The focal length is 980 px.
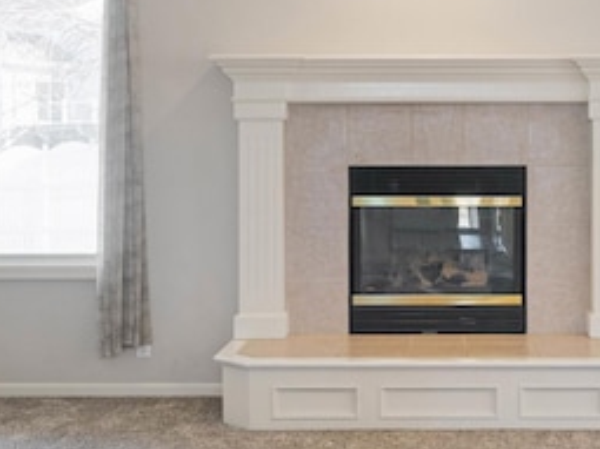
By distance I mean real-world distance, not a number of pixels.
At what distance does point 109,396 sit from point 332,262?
1255 millimetres

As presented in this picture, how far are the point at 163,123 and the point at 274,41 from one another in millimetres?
670

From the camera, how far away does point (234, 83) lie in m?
4.74

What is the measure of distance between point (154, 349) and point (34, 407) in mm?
583

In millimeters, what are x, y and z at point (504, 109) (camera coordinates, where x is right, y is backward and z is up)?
(992, -4664, 557)

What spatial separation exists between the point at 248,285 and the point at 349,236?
21.0 inches

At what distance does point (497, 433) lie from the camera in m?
4.14

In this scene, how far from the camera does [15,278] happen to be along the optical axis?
504 centimetres

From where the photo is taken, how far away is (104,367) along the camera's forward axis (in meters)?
5.03

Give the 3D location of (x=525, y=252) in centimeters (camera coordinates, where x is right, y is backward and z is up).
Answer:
(110, -472, -14)

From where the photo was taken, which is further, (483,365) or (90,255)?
(90,255)

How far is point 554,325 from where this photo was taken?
15.5 feet

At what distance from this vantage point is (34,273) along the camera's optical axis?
5028 mm

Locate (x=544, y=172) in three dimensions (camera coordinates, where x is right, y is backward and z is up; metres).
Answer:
(1.19, -4.66, 0.25)

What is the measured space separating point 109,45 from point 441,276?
6.36 feet

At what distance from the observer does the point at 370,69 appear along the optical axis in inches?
181

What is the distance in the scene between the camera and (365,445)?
4070 millimetres

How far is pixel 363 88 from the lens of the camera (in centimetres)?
465

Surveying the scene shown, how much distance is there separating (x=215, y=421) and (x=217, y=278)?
2.40 feet
